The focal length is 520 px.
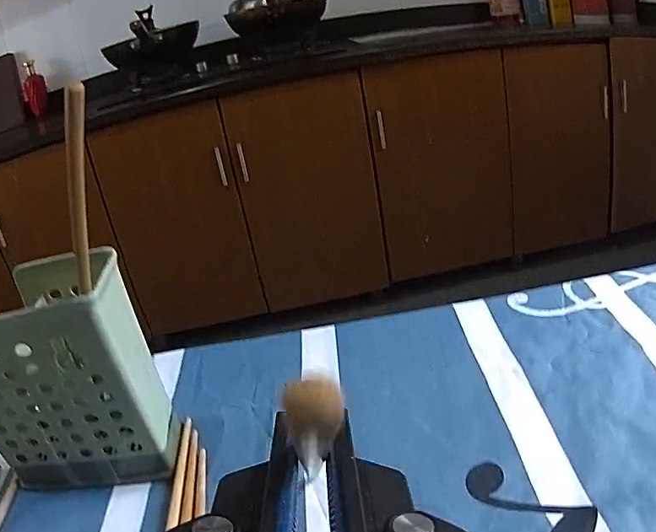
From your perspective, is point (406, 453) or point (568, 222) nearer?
point (406, 453)

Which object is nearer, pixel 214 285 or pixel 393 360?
pixel 393 360

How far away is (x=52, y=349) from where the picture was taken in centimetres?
25.9

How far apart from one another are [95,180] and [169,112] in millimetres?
286

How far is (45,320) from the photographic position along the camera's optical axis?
248 mm

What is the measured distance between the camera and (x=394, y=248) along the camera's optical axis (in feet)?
5.169

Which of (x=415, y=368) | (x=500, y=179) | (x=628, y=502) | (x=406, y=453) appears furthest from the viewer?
(x=500, y=179)

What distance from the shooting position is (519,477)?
0.275 meters

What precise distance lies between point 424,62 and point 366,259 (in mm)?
608

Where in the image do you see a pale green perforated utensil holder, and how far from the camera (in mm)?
(61, 390), 274 mm

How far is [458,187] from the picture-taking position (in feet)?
4.961

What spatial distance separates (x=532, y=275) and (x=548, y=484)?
4.848 ft

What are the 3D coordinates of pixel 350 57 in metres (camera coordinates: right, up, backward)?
(0.063, 0.556, -1.314)

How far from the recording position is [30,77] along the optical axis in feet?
5.340

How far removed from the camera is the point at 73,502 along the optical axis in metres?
0.301

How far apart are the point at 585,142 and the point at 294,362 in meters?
1.451

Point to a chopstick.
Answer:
(311, 400)

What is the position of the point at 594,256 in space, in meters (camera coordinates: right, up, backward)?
(0.941, 0.043, -1.673)

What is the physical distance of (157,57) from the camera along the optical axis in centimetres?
142.2
